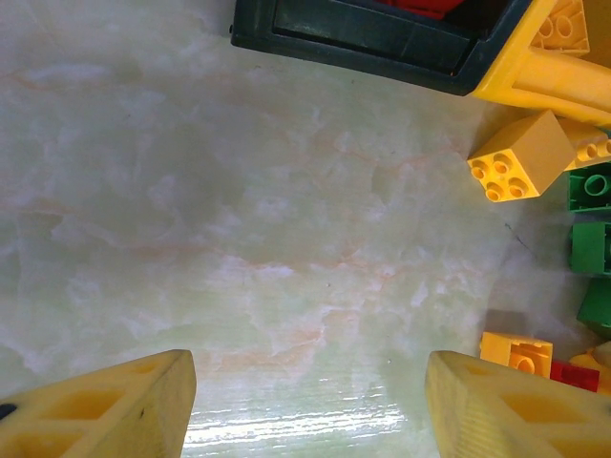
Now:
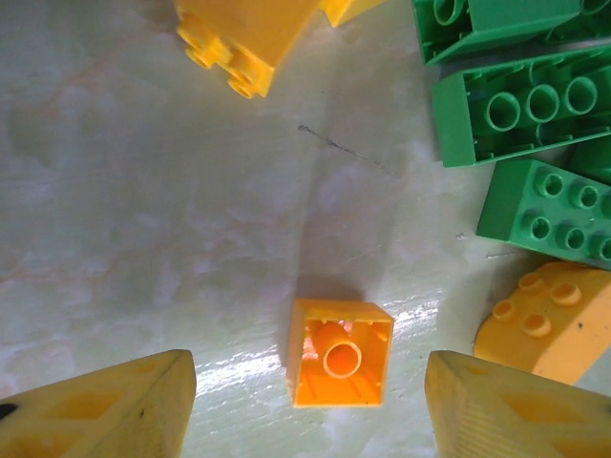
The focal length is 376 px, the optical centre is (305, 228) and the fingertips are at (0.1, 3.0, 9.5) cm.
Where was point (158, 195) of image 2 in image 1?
[431, 238]
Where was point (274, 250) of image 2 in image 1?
[478, 292]
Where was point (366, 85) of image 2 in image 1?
[539, 212]
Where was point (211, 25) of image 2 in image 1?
[520, 166]
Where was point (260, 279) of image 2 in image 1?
[467, 307]
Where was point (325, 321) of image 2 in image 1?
[518, 343]
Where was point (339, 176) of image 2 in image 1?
[517, 258]
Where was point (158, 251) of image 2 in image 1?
[421, 272]
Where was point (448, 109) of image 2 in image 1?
[584, 240]
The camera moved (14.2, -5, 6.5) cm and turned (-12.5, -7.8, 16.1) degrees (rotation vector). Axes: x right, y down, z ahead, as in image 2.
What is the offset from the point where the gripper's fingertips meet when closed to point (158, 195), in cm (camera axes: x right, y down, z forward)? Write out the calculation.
In image 1: (431, 238)
Lens distortion: small
Without the rotation = (431, 238) rotated by (12.5, 7.8, -16.1) degrees = (481, 108)
Shift in x = 481 − 158 = 323 px
Pixels from centre = 481 − 305 = 176 px
Depth = (focal length × move right − pixels from centre × move ahead) ÷ shift = (376 × 14.2 − 176 × 6.5) ÷ 323 = (5339.2 − 1144) ÷ 323 = 4195.2 ÷ 323 = 13.0 cm
Right of the camera = (x − centre x) × depth ÷ focal length = (158 − 305) × 13.0 ÷ 376 = -5.1 cm
Down from the camera = (y − centre y) × depth ÷ focal length = (195 − 228) × 13.0 ÷ 376 = -1.1 cm
Offset = (right, down, depth) − fingertips = (-5.1, -1.1, 13.0) − (0.1, 3.0, 9.5) = (-5.2, -4.1, 3.5) cm
Between the fingers? no
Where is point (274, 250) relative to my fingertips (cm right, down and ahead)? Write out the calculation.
In image 1: (478, 292)
Lens distortion: small
Without the rotation = (478, 292) rotated by (12.5, 7.8, -16.1) degrees = (545, 150)
Shift in x = 545 − 274 = 271 px
Pixels from centre = 545 − 305 = 240 px
Depth = (focal length × move right − pixels from centre × move ahead) ÷ shift = (376 × 14.2 − 240 × 6.5) ÷ 271 = (5339.2 − 1560) ÷ 271 = 3779.2 ÷ 271 = 13.9 cm
Right of the camera = (x − centre x) × depth ÷ focal length = (274 − 305) × 13.9 ÷ 376 = -1.1 cm
Down from the camera = (y − centre y) × depth ÷ focal length = (250 − 228) × 13.9 ÷ 376 = 0.8 cm
Offset = (right, down, depth) − fingertips = (-1.1, 0.8, 13.9) − (0.1, 3.0, 9.5) = (-1.2, -2.2, 4.4) cm
Between the fingers? no
